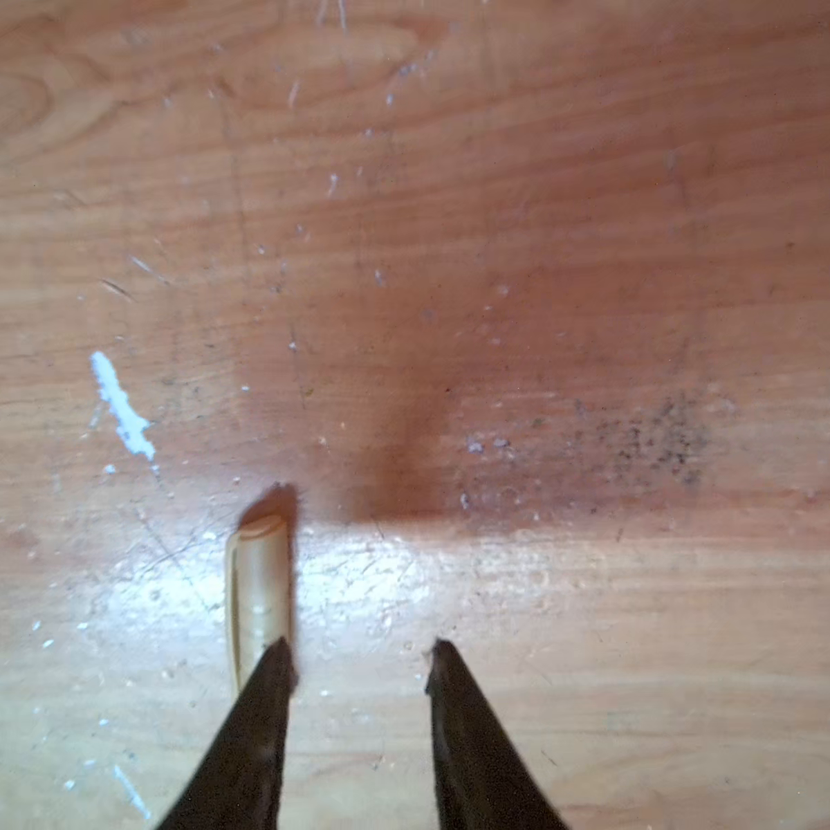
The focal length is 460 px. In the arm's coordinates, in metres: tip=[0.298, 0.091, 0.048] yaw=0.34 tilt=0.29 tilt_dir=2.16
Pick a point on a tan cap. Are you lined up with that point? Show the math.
Tan cap: pixel (261, 582)
Going straight down, the gripper lands at: (363, 573)
Error right in the picture ≈ -0.026 m
Error up in the picture ≈ 0.001 m
Picture right, in the arm's axes = (cos(yaw), sin(yaw)) = (cos(0.34), sin(0.34)) = (0.943, 0.333)
Picture up, in the arm's axes = (-sin(yaw), cos(yaw)) = (-0.333, 0.943)
Move = error right · picture right + error up · picture up = -0.026 · (0.943, 0.333) + 0.001 · (-0.333, 0.943) = (-0.025, -0.008) m
New position = tip + move = (0.298, 0.091) + (-0.025, -0.008) = (0.273, 0.083) m
Length of the move = √((-0.025)² + (-0.008)²) = 0.026 m
Lined up (within 0.02 m)? 0.026 ≥ 0.02, so no
